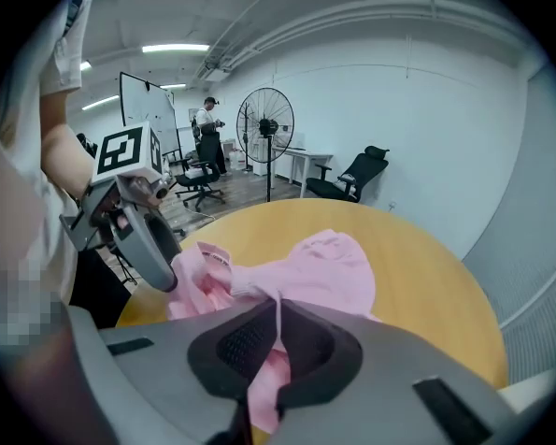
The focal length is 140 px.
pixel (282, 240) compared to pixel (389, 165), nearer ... pixel (282, 240)
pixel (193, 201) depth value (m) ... 2.1
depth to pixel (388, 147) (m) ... 1.4
